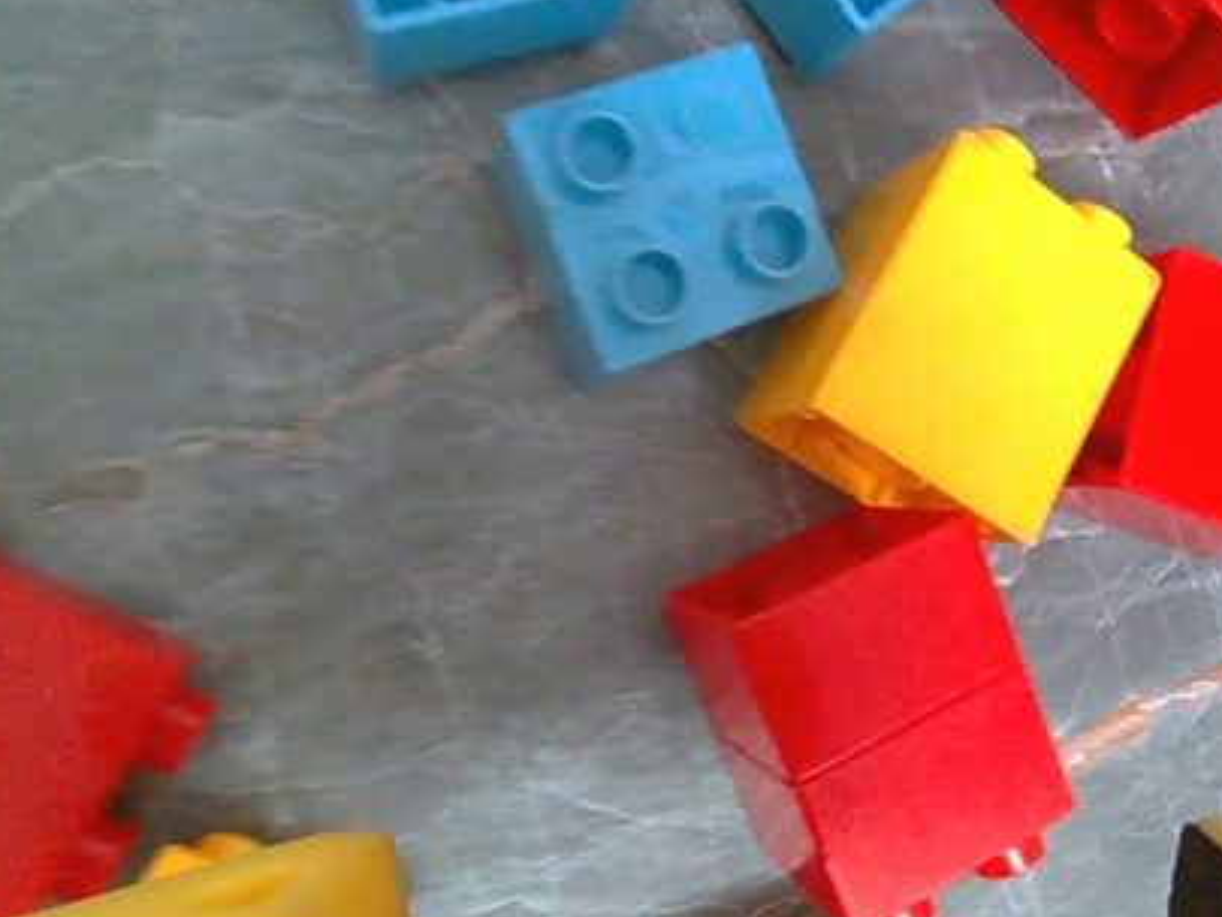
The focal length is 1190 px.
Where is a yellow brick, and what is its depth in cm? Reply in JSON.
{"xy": [945, 384], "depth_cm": 13.6}
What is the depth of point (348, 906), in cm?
8.5
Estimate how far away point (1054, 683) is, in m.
0.17
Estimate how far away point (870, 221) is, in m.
0.15
